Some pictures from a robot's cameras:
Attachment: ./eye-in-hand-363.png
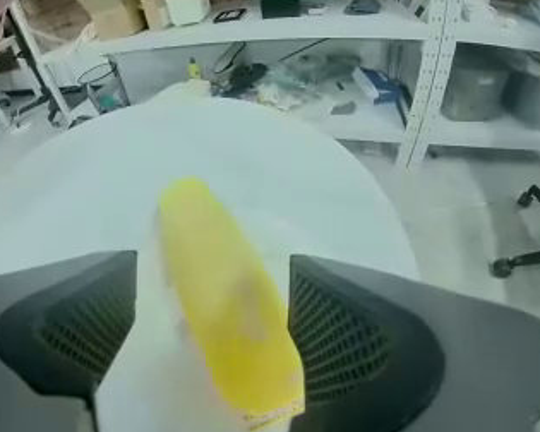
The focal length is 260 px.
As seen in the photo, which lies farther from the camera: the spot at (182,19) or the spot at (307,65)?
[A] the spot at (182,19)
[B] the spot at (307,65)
[B] the spot at (307,65)
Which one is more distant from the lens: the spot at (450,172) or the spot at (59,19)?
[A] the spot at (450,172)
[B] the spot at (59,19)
[B] the spot at (59,19)
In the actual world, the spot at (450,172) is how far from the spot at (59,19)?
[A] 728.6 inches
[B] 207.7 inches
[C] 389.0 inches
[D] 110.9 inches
[D] 110.9 inches
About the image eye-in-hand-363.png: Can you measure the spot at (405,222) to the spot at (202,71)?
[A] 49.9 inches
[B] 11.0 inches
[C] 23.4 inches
[A] 49.9 inches
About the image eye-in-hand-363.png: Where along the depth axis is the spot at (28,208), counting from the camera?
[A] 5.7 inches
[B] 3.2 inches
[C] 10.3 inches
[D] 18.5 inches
[C] 10.3 inches
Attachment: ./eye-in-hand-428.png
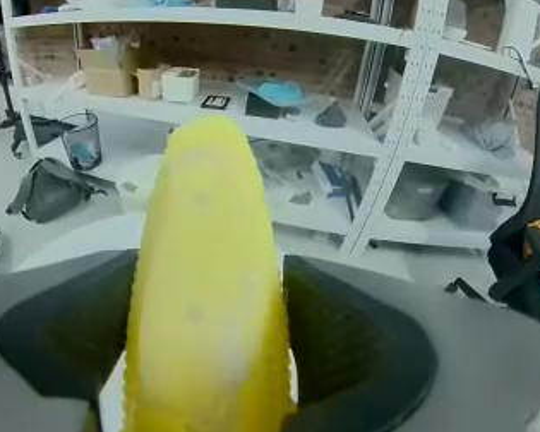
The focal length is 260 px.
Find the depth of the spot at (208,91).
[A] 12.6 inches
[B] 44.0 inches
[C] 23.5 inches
[B] 44.0 inches
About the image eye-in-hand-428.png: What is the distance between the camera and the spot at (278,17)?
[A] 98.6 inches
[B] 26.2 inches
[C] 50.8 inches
[B] 26.2 inches
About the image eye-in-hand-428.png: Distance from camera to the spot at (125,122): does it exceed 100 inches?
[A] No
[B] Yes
[A] No
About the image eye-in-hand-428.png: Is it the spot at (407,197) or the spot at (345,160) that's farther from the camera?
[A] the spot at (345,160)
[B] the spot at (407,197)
[A] the spot at (345,160)
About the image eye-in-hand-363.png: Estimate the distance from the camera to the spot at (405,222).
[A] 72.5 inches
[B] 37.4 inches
[B] 37.4 inches
